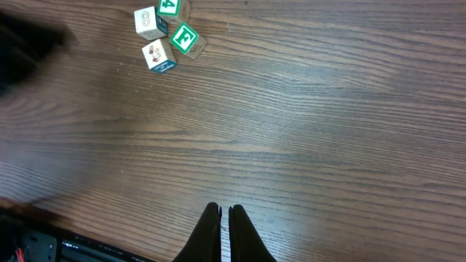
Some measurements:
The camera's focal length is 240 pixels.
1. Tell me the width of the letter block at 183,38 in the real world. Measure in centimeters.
About 4.0 centimeters
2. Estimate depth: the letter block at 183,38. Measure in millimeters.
About 295 millimeters
